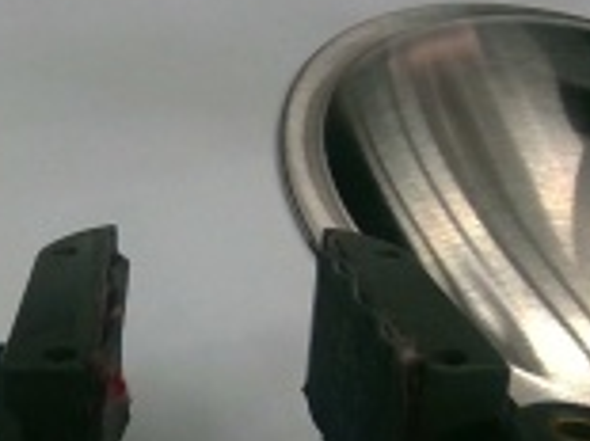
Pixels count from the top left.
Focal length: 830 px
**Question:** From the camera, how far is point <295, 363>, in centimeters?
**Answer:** Approx. 14.6 cm

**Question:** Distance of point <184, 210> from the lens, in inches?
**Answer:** Approx. 6.6 in

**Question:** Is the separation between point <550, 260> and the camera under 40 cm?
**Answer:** Yes

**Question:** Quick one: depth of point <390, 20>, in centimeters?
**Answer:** Approx. 23.1 cm

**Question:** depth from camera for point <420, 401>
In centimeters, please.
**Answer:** Approx. 7.6 cm

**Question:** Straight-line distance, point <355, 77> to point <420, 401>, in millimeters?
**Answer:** Approx. 138 mm

